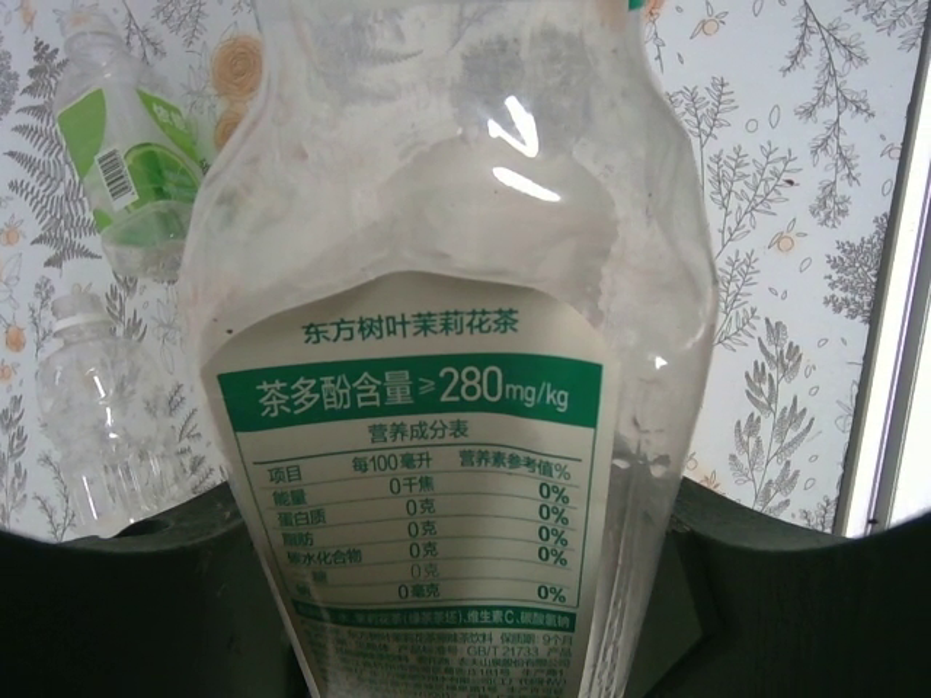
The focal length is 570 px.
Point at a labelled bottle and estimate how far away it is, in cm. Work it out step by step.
Position in the image: (127, 137)
Opposite edges: (74, 163), (187, 122)
Apparent size = sqrt((187 - 74)**2 + (163 - 122)**2) = 120 px
True size ~ 7.0 cm
Distance from the camera = focal length * true size / apparent size = 570 * 7.0 / 120 = 33.2 cm
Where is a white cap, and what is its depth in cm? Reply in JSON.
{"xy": [79, 309], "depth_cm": 39.4}
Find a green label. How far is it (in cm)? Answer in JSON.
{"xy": [547, 388], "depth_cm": 6.1}
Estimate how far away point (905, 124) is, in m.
0.27
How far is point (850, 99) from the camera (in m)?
0.28
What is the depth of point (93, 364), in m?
0.39
